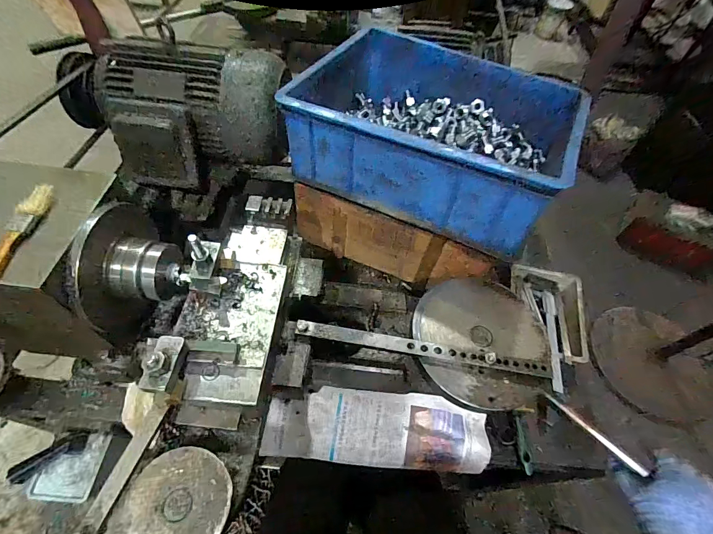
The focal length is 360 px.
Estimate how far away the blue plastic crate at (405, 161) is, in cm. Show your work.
Edge pixels: (276, 93), (574, 183)
Actual size: about 50.4 cm
Apparent size = sqrt((574 - 276)^2 + (183 - 93)^2) = 311 px
Distance = focal length * actual size / apparent size = 360 * 50.4 / 311 = 58.3 cm
